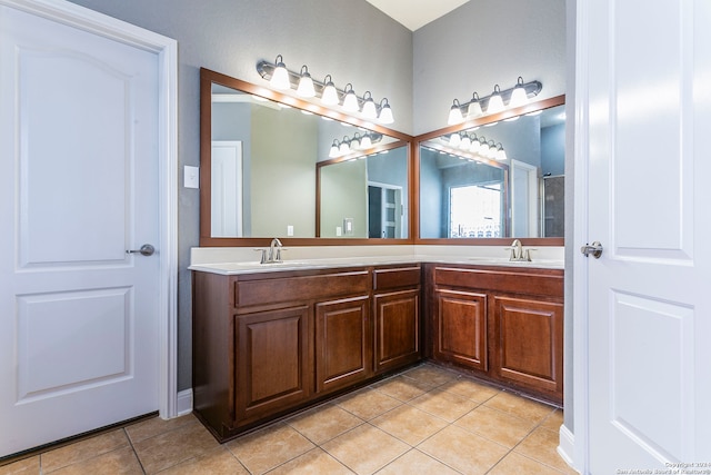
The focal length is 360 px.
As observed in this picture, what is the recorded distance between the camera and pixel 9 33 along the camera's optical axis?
1.61 metres

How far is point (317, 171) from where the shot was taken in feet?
8.79

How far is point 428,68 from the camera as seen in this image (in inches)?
130

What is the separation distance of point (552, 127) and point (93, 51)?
2.81 meters

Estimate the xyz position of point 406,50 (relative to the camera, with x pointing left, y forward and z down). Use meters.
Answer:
(-0.48, 3.39, -1.77)

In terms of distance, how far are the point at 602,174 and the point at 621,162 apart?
0.09m

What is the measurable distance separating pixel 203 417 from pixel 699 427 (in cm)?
204

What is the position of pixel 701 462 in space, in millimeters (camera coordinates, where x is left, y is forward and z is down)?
(-954, 983, 619)

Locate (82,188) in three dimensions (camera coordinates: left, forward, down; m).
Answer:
(1.37, 1.79, -0.25)

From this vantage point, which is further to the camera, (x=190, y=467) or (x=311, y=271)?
(x=311, y=271)

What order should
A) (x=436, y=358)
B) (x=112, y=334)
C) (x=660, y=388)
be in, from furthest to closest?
1. (x=436, y=358)
2. (x=112, y=334)
3. (x=660, y=388)

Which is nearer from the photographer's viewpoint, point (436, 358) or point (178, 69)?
point (178, 69)

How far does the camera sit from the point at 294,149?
256 cm

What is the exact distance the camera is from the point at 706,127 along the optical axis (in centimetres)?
97

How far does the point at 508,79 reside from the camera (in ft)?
9.02

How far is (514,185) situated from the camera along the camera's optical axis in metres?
2.74

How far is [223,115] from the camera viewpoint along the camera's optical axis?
86.4 inches

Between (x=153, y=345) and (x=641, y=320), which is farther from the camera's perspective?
(x=153, y=345)

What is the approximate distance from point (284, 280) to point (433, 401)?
1.15 metres

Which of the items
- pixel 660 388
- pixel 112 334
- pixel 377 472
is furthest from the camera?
pixel 112 334

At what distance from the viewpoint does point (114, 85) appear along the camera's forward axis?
188 cm

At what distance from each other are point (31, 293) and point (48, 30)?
1240 millimetres

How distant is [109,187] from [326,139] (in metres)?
1.47
